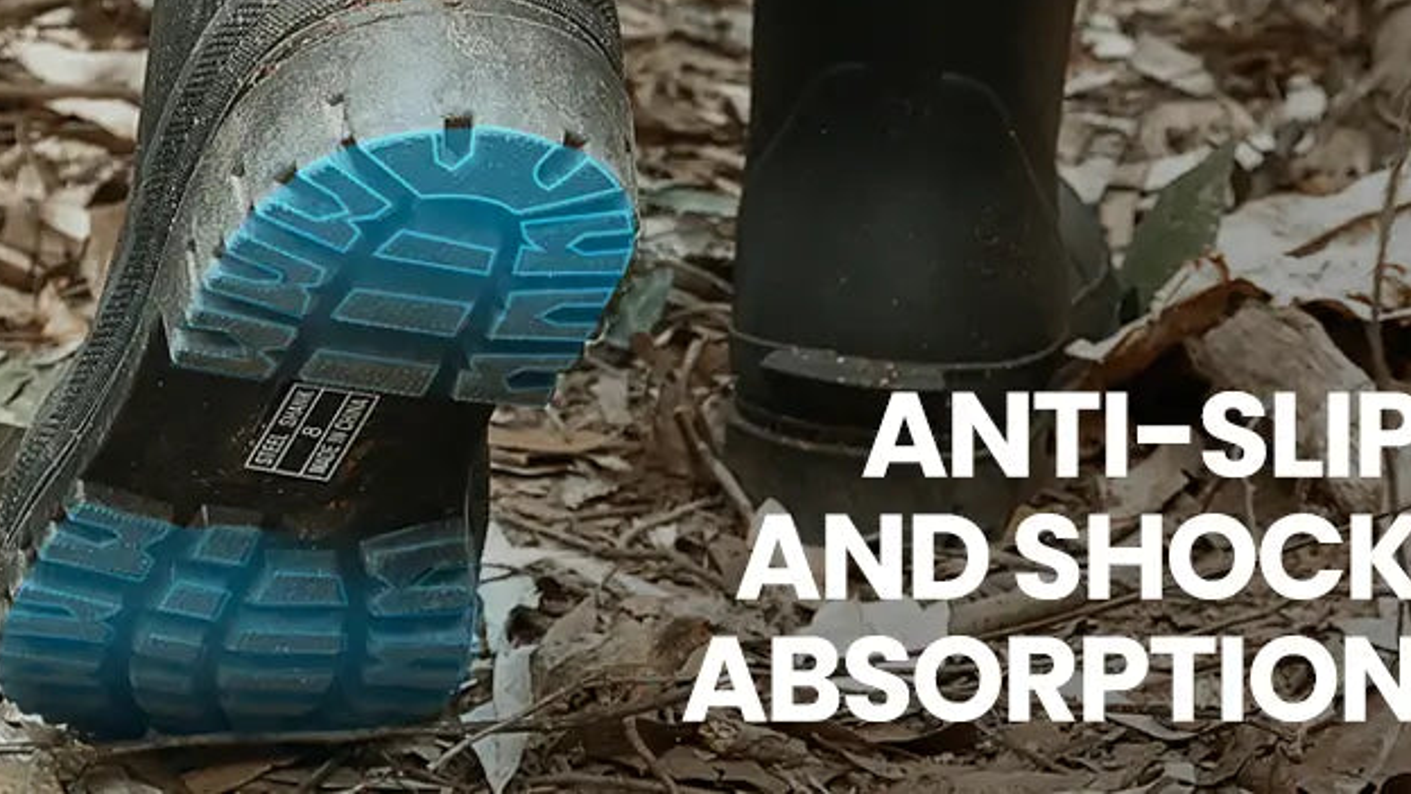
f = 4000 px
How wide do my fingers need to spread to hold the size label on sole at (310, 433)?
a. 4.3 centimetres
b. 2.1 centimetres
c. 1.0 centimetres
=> b
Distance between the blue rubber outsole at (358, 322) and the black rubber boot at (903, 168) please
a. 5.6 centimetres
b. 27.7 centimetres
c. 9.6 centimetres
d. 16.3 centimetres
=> b
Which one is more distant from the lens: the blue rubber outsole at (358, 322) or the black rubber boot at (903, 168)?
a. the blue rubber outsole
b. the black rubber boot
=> b
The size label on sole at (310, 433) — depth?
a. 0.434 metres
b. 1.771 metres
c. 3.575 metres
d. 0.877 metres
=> d
